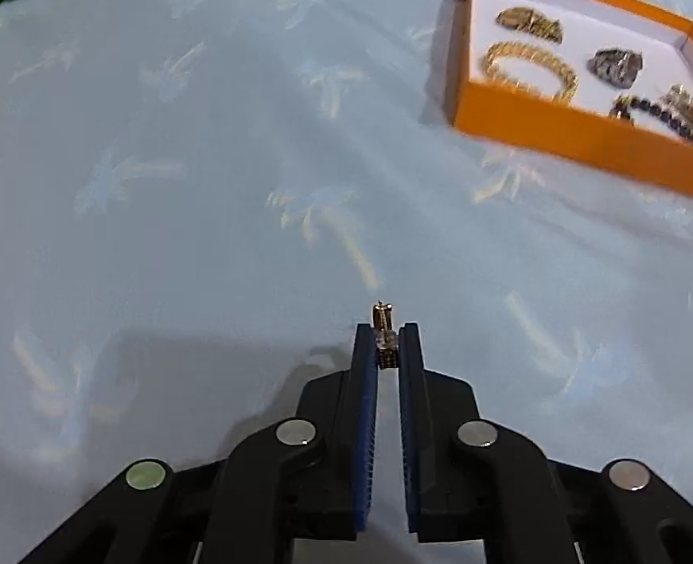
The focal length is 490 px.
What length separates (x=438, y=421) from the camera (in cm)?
9.0

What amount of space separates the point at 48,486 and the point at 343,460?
0.099 metres

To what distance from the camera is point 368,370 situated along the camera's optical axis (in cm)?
10.5

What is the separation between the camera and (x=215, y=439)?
0.133 m

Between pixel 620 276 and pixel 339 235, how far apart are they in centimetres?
11.6

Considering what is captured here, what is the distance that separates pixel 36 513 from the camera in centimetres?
11.1

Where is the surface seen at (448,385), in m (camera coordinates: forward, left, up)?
(0.099, -0.021, -0.022)

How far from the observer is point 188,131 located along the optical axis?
206 millimetres

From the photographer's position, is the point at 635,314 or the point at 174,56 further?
the point at 174,56

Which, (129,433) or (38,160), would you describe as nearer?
(129,433)

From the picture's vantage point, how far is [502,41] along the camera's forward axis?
0.261 m

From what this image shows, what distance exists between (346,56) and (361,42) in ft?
0.062

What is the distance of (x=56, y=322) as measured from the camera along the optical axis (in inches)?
5.77

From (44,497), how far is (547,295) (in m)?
0.182

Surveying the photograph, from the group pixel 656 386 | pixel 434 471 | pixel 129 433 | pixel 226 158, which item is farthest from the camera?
pixel 226 158

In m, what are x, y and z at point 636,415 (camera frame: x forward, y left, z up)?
(0.144, -0.098, -0.050)

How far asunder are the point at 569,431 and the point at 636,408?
0.098 ft

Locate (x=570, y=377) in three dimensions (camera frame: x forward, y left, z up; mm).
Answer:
(152, -75, -35)

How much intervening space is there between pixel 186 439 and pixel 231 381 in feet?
0.074

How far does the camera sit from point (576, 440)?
139 millimetres

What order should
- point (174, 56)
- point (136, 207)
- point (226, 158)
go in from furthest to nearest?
1. point (174, 56)
2. point (226, 158)
3. point (136, 207)

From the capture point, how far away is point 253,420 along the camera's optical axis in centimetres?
13.8

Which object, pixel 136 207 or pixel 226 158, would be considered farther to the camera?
pixel 226 158
